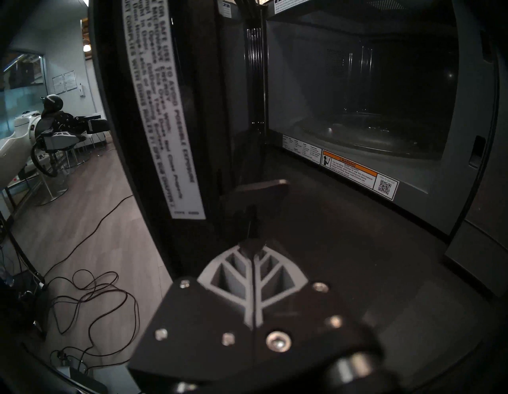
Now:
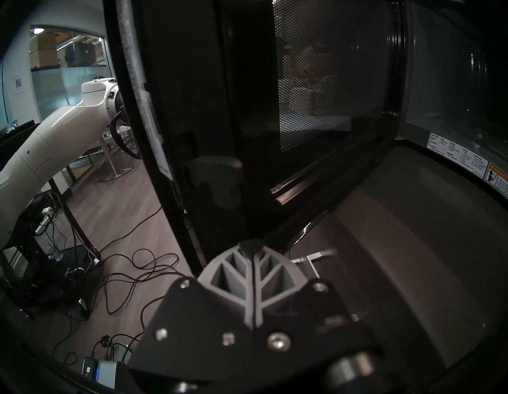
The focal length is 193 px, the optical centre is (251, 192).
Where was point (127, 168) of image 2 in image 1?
[63, 190]
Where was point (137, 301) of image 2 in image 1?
[83, 320]
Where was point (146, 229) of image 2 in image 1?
[84, 250]
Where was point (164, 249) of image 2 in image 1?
[103, 268]
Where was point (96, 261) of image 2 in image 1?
[41, 284]
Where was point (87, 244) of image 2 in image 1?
[31, 269]
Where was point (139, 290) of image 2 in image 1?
[83, 310]
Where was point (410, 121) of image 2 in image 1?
[272, 127]
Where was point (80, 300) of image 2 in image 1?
[35, 322]
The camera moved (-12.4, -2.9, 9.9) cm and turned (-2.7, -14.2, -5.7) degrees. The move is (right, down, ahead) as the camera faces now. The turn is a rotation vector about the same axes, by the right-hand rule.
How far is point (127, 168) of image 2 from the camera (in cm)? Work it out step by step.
Match in image 1: (63, 190)
Lens distortion: too large to triangulate
Estimated depth ~ 272.3 cm
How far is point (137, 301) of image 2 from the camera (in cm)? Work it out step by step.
Match in image 1: (83, 320)
Lens distortion: too large to triangulate
Estimated depth ~ 99.9 cm
